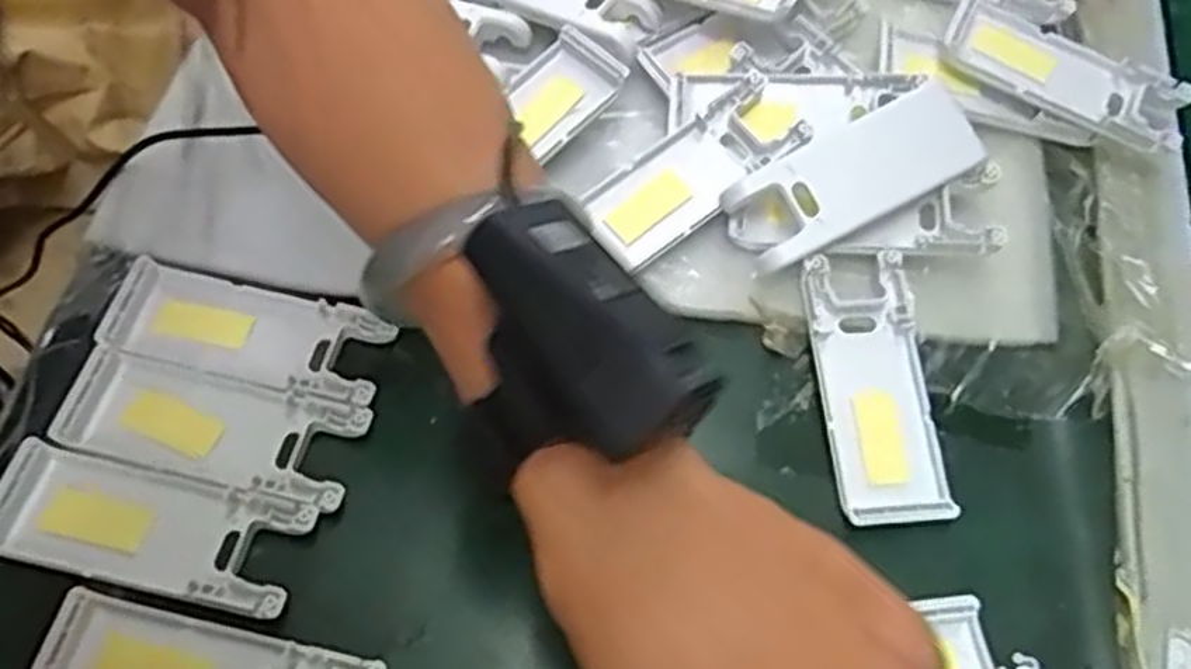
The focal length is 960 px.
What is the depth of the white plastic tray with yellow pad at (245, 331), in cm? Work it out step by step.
Edges: (124, 280), (391, 342)
Physical size ≈ 10.4 cm
Size in pixels = √((391 - 124)² + (342 - 280)²) = 274 px
Distance from the camera = focal length · physical size / size in pixels = 960 · 10.4 / 274 = 36.4 cm
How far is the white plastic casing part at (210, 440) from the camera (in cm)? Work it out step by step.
Edges: (85, 362), (367, 432)
Physical size ≈ 10.5 cm
Size in pixels = √((367 - 85)² + (432 - 362)²) = 291 px
Distance from the camera = focal length · physical size / size in pixels = 960 · 10.5 / 291 = 34.6 cm
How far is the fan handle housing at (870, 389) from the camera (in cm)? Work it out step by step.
Edges: (827, 255), (886, 524)
Physical size ≈ 10.3 cm
Size in pixels = √((886 - 827)² + (524 - 255)²) = 275 px
Distance from the camera = focal length · physical size / size in pixels = 960 · 10.3 / 275 = 36.0 cm
